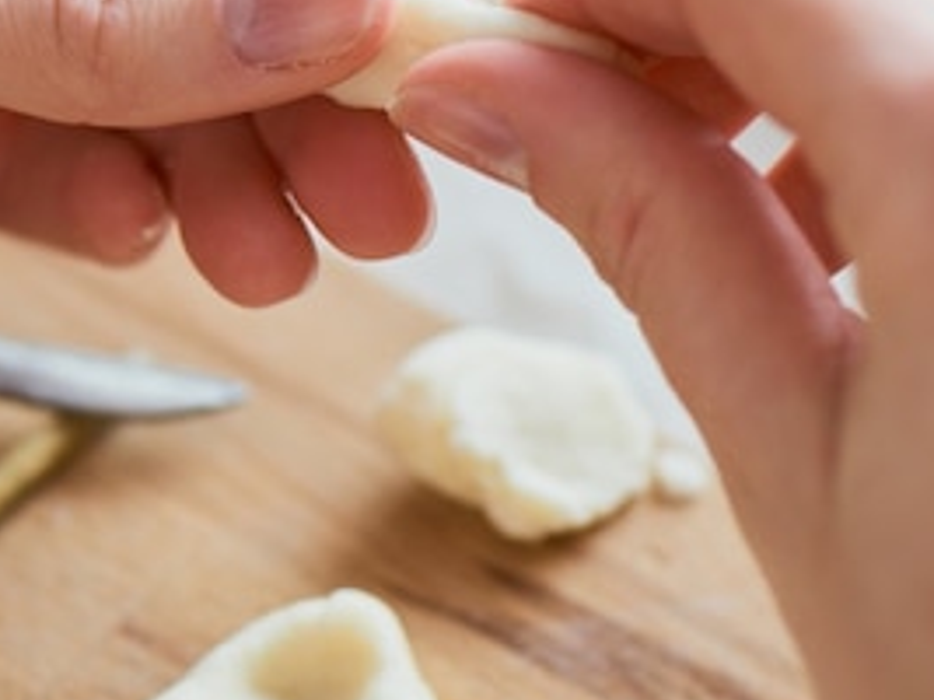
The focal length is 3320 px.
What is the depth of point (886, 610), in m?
0.306
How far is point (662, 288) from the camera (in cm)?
33.3
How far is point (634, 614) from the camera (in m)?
0.419
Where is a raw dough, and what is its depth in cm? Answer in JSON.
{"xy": [526, 432], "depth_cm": 43.2}
